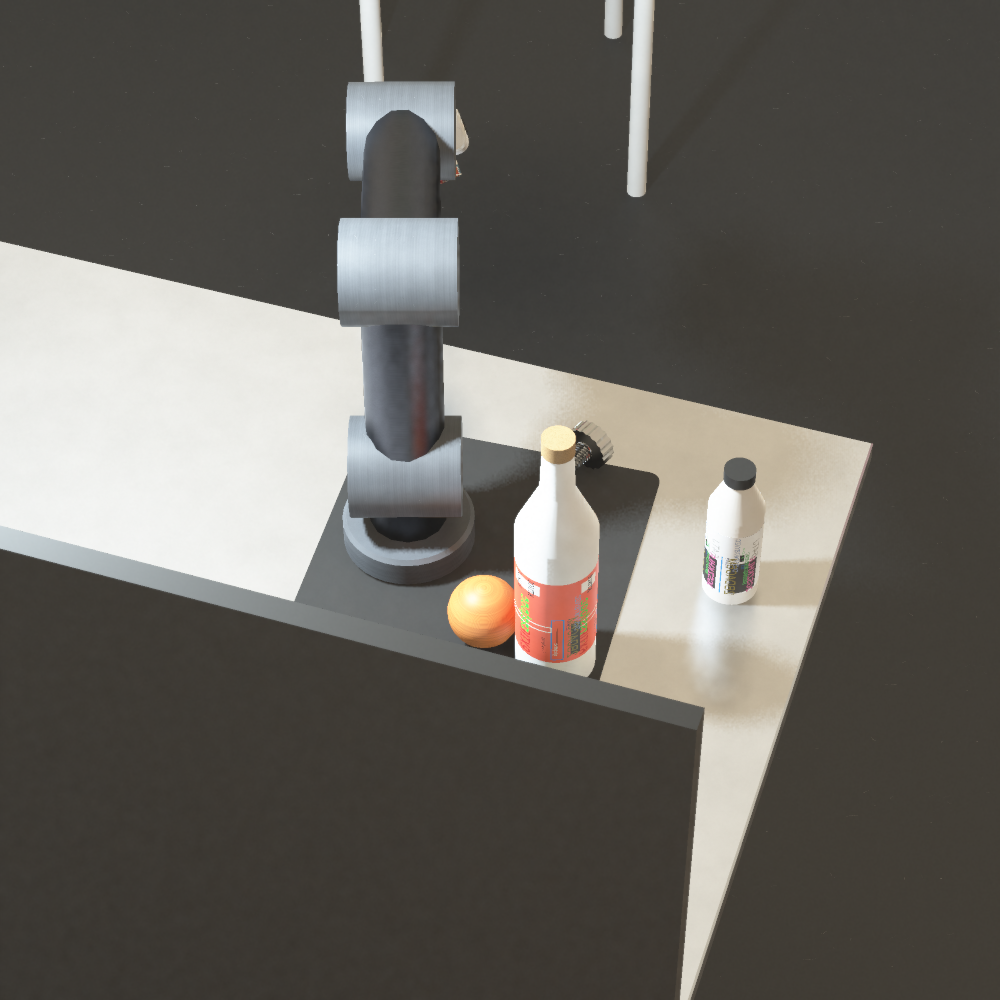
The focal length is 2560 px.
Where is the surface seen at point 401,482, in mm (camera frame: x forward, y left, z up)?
(2407, 92, 16)

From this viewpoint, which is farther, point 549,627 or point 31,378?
point 31,378

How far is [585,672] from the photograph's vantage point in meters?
2.400

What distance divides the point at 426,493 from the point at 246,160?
5.140ft

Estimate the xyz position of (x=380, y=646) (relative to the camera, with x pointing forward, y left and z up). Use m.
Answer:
(1.769, 0.082, -0.101)

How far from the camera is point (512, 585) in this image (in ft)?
8.153

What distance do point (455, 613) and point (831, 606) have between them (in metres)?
0.986

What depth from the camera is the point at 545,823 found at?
185.6 cm

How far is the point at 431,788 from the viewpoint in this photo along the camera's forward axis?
1.872m

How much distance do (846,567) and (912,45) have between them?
43.40 inches

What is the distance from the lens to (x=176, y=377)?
2683 millimetres

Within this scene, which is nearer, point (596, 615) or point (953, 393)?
point (596, 615)

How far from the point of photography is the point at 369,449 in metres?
2.408

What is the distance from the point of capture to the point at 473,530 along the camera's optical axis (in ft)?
8.209

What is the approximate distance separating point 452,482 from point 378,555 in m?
0.117

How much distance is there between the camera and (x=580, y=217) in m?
3.770

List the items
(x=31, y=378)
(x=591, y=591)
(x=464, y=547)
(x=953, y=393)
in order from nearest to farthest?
(x=591, y=591) < (x=464, y=547) < (x=31, y=378) < (x=953, y=393)
